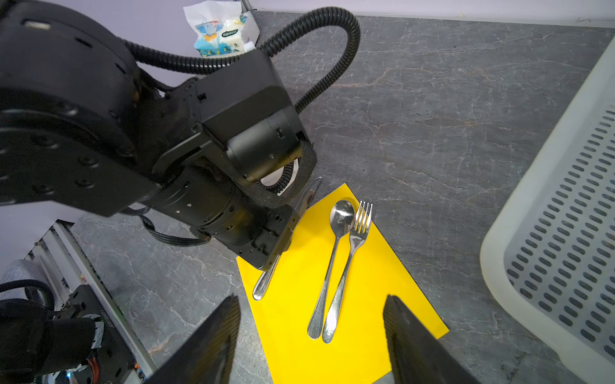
Question: If you measured from the camera, how much farther would the point at [152, 237] be than the point at [332, 309] in millimetres? Digits only.
Answer: 135

Question: Can you measure the point at [497, 63] to the point at [115, 254] in millimetres? Digits only.
Answer: 732

Question: need distance the point at [386, 308] to the point at [152, 237]
Report lengths in millimetres. Digits only.
Answer: 451

Question: What's the distance to the point at [497, 63] from the camera position in millimetres? Digits only.
Answer: 337

Question: I'm trying to figure out if the point at [383, 346] or the point at [386, 308] is closer to the camera. Which?
Answer: point at [386, 308]

Question: So how far away from us is the point at [115, 254] in this picture in millimetres? Digits only.
Answer: 410

Question: Please tell me the depth of the point at [370, 231] as seen from the camera. Report lengths in millimetres. Digits only.
Answer: 290

